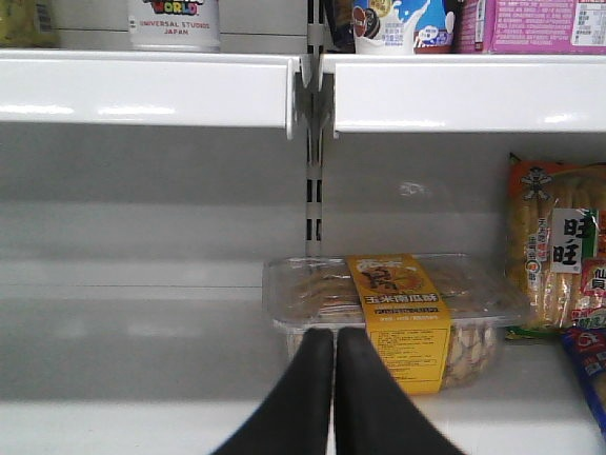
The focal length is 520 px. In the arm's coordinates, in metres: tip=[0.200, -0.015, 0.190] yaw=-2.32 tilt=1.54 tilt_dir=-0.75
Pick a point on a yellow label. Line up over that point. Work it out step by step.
Yellow label: pixel (395, 310)
Going straight down, the gripper lands: below the picture
Gap right in the picture ≈ 0.058 m
Gap up in the picture ≈ 0.283 m
Picture right, in the arm's axes = (cos(yaw), sin(yaw)) = (cos(-2.32), sin(-2.32)) = (-0.681, -0.732)
Picture up, in the arm's axes = (-sin(yaw), cos(yaw)) = (0.732, -0.681)
Move = gap right · picture right + gap up · picture up = 0.058 · (-0.681, -0.732) + 0.283 · (0.732, -0.681) = (0.168, -0.235) m
Goal = tip + move = (0.200, -0.015) + (0.168, -0.235) = (0.368, -0.250) m
Length of the move = √(0.168² + (-0.235)²) = 0.289 m
Lined up already (within 0.02 m)? 0.289 ≥ 0.02, so no
